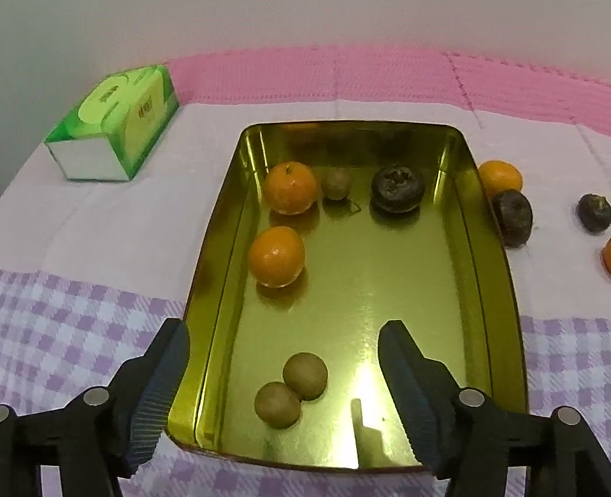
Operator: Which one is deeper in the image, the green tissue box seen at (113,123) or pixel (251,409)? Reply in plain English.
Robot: Checking pixel (251,409) against the green tissue box seen at (113,123), the farther from the camera turns out to be the green tissue box seen at (113,123).
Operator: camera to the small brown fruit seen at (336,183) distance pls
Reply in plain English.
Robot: From where the picture was taken, the small brown fruit seen at (336,183) is about 11.1 inches away.
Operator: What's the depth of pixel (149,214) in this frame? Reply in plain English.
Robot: Pixel (149,214) has a depth from the camera of 12.0 inches.
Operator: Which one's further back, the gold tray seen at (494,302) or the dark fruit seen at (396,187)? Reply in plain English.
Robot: From the camera's viewpoint, the farther of the gold tray seen at (494,302) and the dark fruit seen at (396,187) is the dark fruit.
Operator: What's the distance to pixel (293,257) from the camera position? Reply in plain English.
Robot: The z-distance from the camera to pixel (293,257) is 9.2 inches.
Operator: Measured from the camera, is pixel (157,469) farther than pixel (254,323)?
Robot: Nope.
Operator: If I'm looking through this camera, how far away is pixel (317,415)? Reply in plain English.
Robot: Relative to the camera, pixel (317,415) sits at a depth of 7.9 inches.
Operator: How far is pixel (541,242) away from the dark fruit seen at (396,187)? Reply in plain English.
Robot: The distance separating pixel (541,242) and the dark fruit seen at (396,187) is roughly 5.3 inches.
